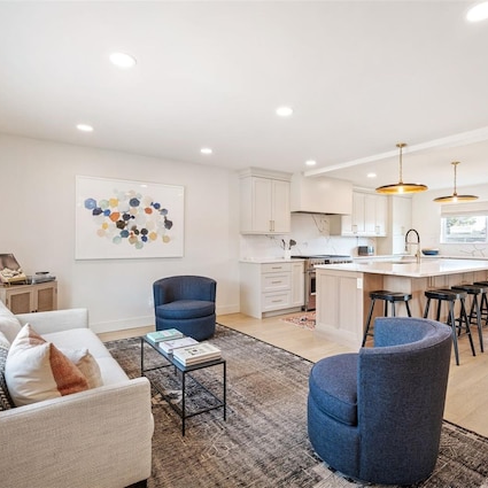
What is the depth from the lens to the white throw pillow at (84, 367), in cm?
155.2
